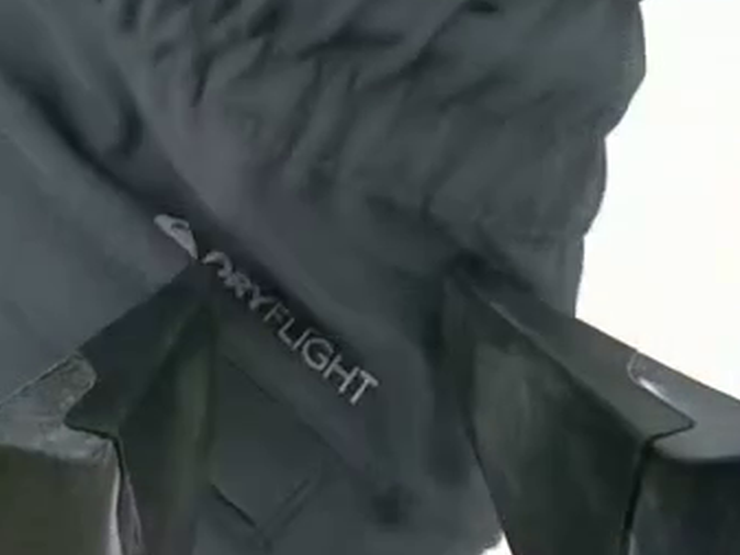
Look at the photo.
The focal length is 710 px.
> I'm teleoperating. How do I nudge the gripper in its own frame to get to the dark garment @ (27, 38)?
Left: 5.9 centimetres / up: 3.2 centimetres / forward: 4.9 centimetres.
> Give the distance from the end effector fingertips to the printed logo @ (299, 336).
Approximately 1.1 centimetres.
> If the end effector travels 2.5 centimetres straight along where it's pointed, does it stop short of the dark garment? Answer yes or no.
Yes.
